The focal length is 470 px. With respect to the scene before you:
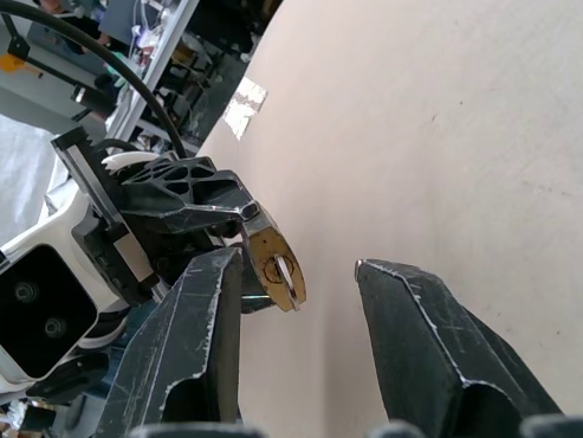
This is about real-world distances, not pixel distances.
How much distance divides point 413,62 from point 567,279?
179 millimetres

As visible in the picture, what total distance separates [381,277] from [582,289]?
10.2 centimetres

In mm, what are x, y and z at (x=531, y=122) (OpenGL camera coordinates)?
(101, 40, -205)

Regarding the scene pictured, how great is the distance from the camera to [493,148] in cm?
21.5

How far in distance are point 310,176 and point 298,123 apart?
7.8 centimetres

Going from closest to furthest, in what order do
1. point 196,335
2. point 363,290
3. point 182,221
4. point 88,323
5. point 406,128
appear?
point 196,335 < point 363,290 < point 182,221 < point 88,323 < point 406,128

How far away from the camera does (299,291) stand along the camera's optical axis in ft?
0.461

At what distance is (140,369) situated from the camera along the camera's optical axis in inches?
2.46

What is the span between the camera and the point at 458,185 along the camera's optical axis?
0.223 meters

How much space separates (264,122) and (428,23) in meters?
0.203

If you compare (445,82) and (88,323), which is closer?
(88,323)

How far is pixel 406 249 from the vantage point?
0.762 ft

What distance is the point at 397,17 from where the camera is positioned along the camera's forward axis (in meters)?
0.339

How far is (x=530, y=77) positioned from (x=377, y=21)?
0.564 ft

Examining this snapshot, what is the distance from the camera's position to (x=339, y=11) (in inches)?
17.01

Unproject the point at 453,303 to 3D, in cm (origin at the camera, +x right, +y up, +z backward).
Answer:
(2.6, -1.4, -7.6)

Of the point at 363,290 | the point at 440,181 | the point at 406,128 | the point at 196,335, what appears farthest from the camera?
the point at 406,128

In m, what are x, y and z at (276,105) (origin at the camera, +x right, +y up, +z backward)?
(-0.016, 0.110, -0.464)

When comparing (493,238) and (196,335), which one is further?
(493,238)

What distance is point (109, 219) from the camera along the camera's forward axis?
0.541 feet

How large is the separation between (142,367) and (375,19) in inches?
14.09

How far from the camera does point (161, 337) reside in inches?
2.59

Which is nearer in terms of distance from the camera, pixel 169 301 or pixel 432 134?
pixel 169 301
